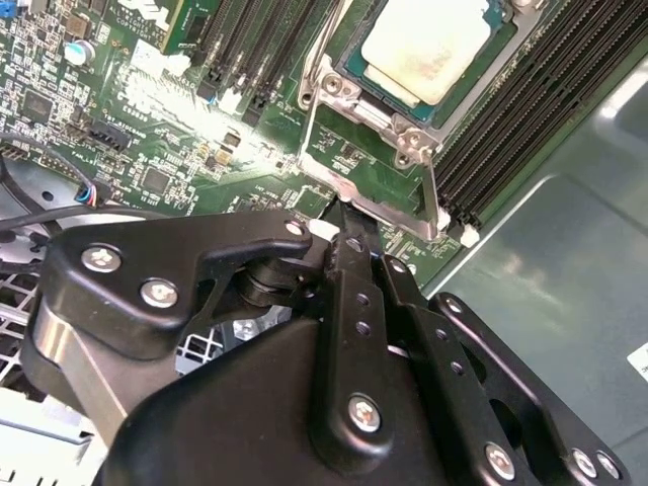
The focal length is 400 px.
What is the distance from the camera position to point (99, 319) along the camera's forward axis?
6.5 centimetres

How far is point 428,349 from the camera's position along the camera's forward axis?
0.087 m

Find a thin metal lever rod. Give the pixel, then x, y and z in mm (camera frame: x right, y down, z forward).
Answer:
(316,86), at (-2, -67, 175)

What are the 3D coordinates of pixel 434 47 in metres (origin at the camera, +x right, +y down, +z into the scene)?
(0.047, -0.080, 0.165)

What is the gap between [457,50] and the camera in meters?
0.166

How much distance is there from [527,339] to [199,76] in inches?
7.15

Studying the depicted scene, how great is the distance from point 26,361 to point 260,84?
0.139 m

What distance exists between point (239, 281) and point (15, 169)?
6.80 inches

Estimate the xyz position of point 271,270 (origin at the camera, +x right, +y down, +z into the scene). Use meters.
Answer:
(-0.014, 0.008, 0.114)

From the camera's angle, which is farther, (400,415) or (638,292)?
(638,292)

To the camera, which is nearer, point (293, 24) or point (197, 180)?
point (293, 24)

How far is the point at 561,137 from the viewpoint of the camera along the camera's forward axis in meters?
0.197

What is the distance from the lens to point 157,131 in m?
0.188

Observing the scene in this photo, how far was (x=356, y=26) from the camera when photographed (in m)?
0.165

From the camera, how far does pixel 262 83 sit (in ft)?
0.578

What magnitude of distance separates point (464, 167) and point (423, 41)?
0.065 m

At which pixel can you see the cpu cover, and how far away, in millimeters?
(414, 137), 189 millimeters

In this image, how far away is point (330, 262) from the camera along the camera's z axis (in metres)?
0.119

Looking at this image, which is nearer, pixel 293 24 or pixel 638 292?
pixel 638 292
